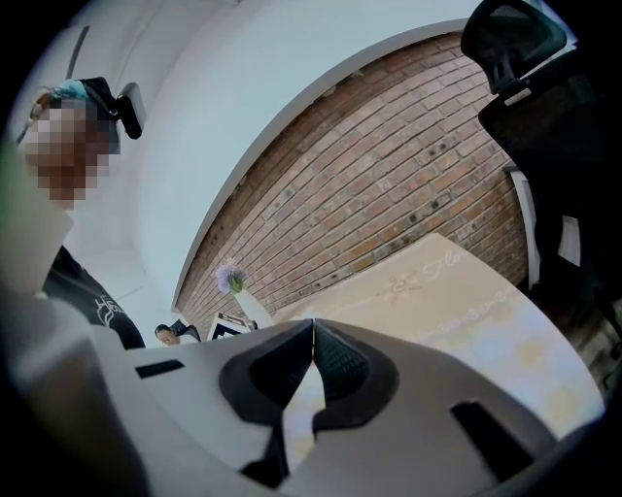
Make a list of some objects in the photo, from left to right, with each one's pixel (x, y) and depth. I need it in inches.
1. purple flower: [229, 277]; 20.4 in
2. white vase: [249, 304]; 21.7 in

